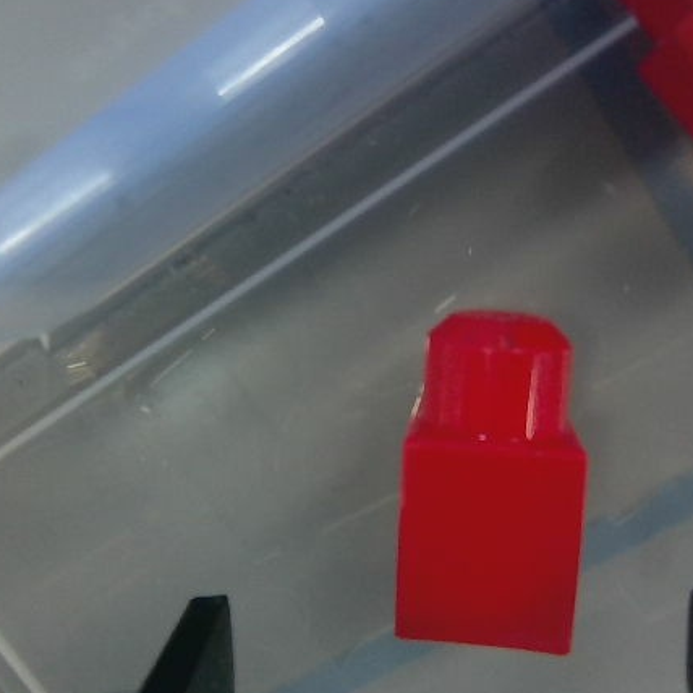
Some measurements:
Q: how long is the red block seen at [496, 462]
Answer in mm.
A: I make the red block seen at [496, 462] about 58 mm.
